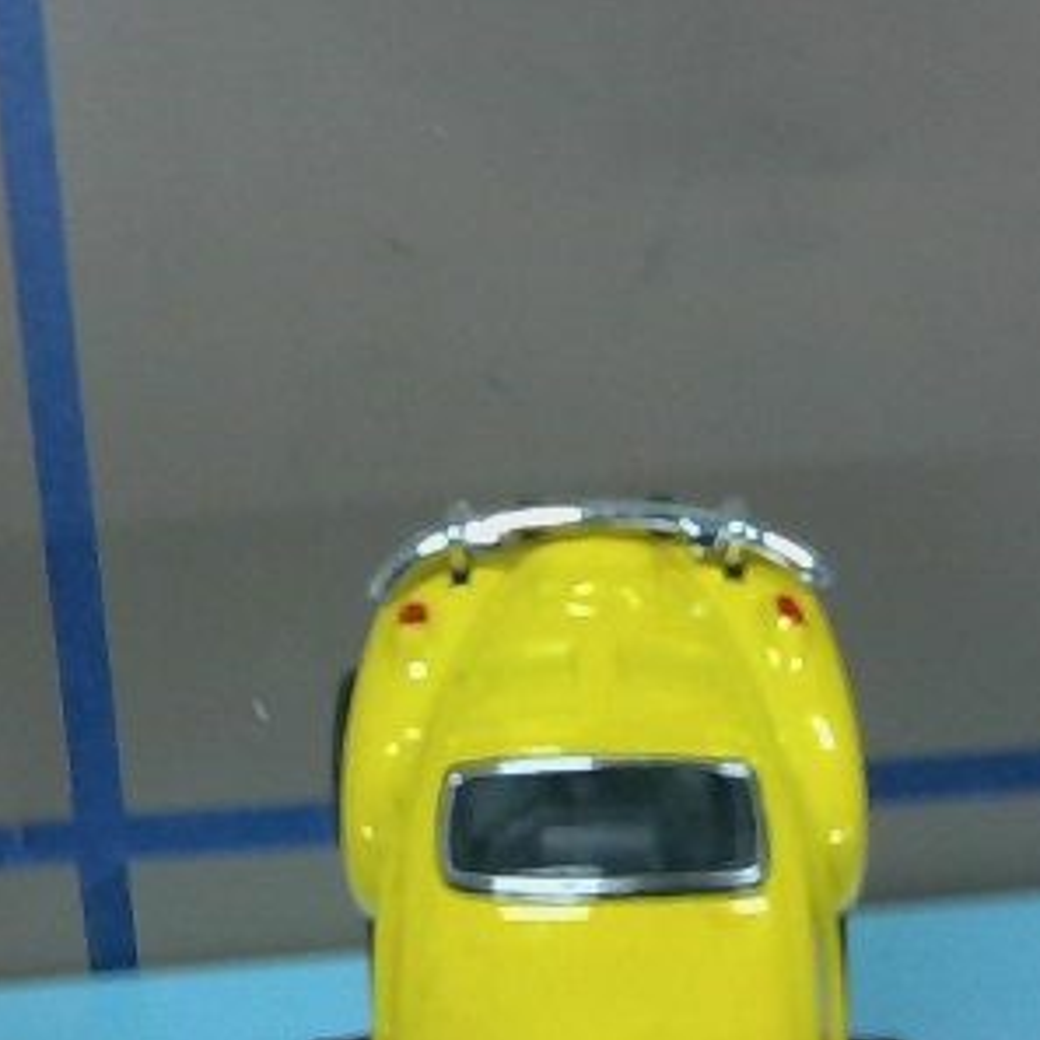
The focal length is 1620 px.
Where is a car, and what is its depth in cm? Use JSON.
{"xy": [597, 747], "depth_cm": 13.5}
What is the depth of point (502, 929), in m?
0.133
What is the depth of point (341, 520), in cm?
31.6
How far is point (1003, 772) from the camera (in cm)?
32.9
